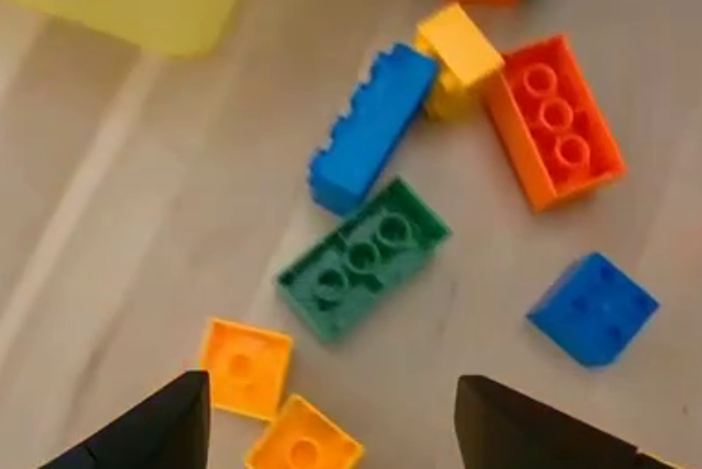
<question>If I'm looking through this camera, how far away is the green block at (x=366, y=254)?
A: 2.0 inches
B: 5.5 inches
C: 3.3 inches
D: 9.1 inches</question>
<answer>D: 9.1 inches</answer>
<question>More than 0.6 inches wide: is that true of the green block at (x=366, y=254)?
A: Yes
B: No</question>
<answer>A: Yes</answer>
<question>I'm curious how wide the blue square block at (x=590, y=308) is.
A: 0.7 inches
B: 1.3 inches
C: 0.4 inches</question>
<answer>B: 1.3 inches</answer>
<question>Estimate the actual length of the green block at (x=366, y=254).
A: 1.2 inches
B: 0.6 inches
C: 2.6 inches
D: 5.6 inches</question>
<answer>C: 2.6 inches</answer>
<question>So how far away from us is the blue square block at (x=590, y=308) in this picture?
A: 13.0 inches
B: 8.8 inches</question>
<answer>B: 8.8 inches</answer>
